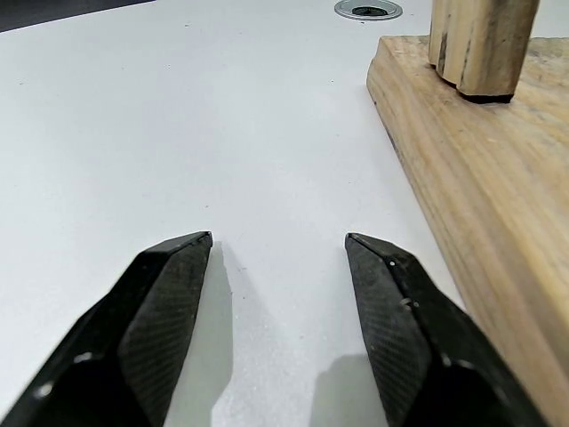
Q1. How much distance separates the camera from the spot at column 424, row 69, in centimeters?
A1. Seen from the camera, the spot at column 424, row 69 lies at a depth of 13.5 cm.

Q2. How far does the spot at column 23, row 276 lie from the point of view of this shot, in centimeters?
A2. In this image, the depth of the spot at column 23, row 276 is roughly 9.8 cm.

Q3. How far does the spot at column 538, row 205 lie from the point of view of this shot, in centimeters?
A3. The spot at column 538, row 205 has a depth from the camera of 7.8 cm.

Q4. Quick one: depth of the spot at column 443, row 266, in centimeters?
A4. The z-distance from the camera to the spot at column 443, row 266 is 10.2 cm.

